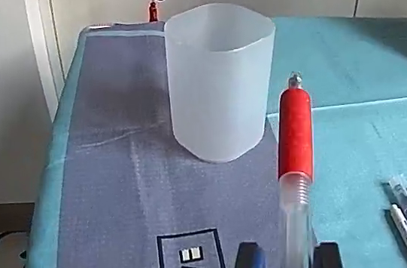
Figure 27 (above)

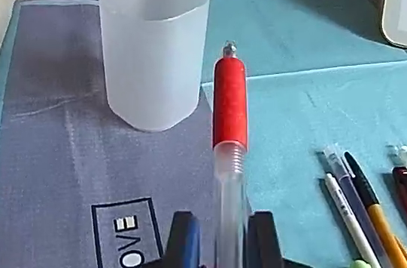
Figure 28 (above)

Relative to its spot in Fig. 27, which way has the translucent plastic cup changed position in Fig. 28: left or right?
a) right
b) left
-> b
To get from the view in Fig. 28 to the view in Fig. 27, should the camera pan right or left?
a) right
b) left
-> b
